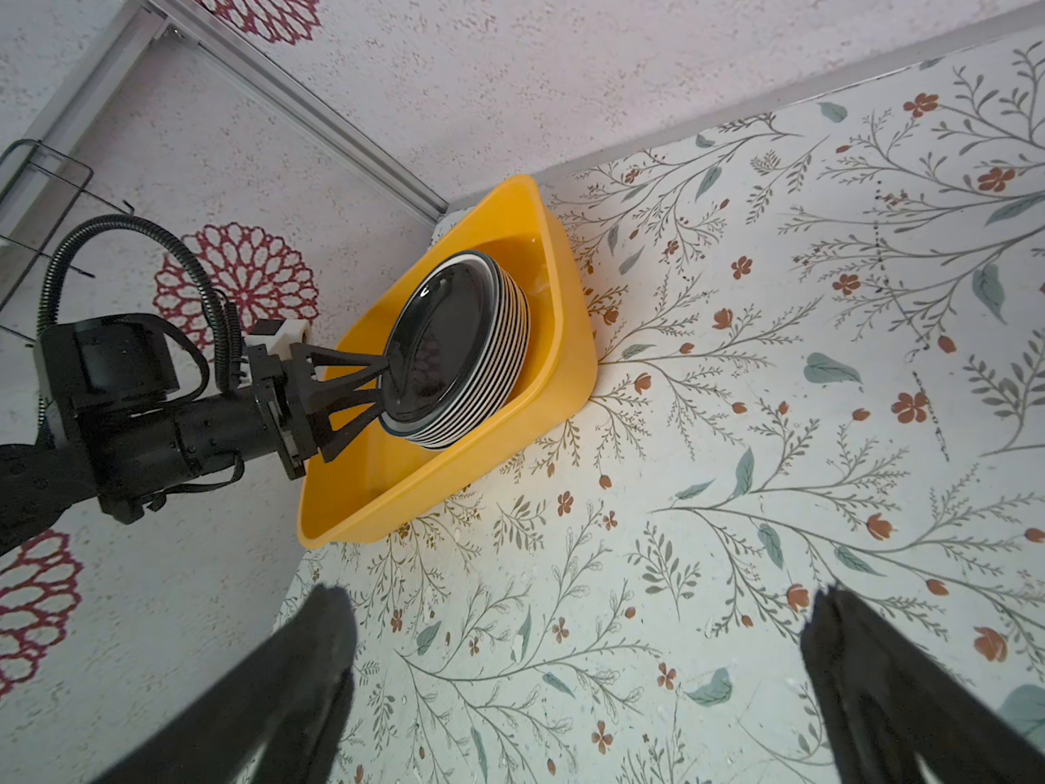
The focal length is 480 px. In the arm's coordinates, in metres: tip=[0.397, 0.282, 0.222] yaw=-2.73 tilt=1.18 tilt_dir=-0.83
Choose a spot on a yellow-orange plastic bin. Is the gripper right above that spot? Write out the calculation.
Yellow-orange plastic bin: pixel (548, 403)
Where the gripper would land: (851, 658)
Gap right in the picture ≈ -0.149 m
Gap up in the picture ≈ 0.153 m
Picture right, in the arm's axes = (cos(yaw), sin(yaw)) = (cos(-2.73), sin(-2.73)) = (-0.916, -0.400)
Picture up, in the arm's axes = (-sin(yaw), cos(yaw)) = (0.400, -0.916)
Move = gap right · picture right + gap up · picture up = -0.149 · (-0.916, -0.400) + 0.153 · (0.400, -0.916) = (0.198, -0.081) m
Goal = tip + move = (0.397, 0.282) + (0.198, -0.081) = (0.595, 0.201) m
Distance to move = √(0.198² + (-0.081)²) = 0.214 m
Lined up (within 0.02 m)? 0.214 ≥ 0.02, so no
